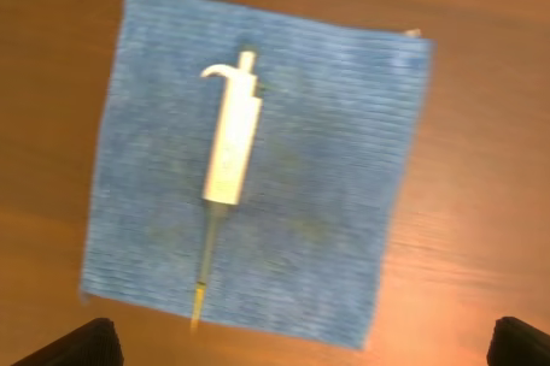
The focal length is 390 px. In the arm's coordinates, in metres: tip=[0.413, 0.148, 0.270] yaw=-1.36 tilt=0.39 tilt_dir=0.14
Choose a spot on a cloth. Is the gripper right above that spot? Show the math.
Cloth: pixel (344, 76)
Going straight down, the gripper lands at: (305, 212)
Gap right in the picture ≈ 0.034 m
Gap up in the picture ≈ 0.128 m
Picture right, in the arm's axes = (cos(yaw), sin(yaw)) = (cos(-1.36), sin(-1.36)) = (0.209, -0.978)
Picture up, in the arm's axes = (-sin(yaw), cos(yaw)) = (0.978, 0.209)
Move = gap right × picture right + gap up × picture up = 0.034 × (0.209, -0.978) + 0.128 × (0.978, 0.209) = (0.132, -0.007) m
Goal = tip + move = (0.413, 0.148) + (0.132, -0.007) = (0.545, 0.141) m
Distance to move = √(0.132² + (-0.007)²) = 0.132 m
Lined up (within 0.02 m)? 0.132 ≥ 0.02, so no
